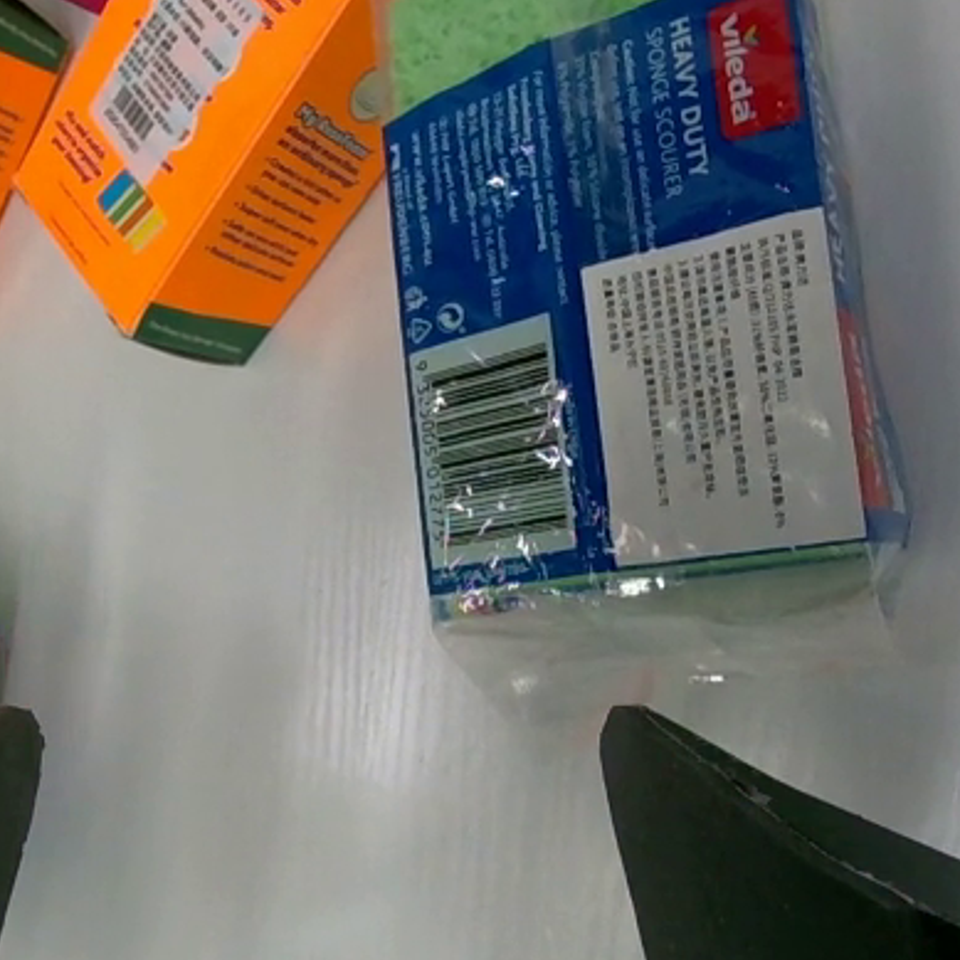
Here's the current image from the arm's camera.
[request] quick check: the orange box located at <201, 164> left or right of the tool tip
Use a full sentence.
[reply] The side of the gripper that the orange box located at <201, 164> is on is the left.
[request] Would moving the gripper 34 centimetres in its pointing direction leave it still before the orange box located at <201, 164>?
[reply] no
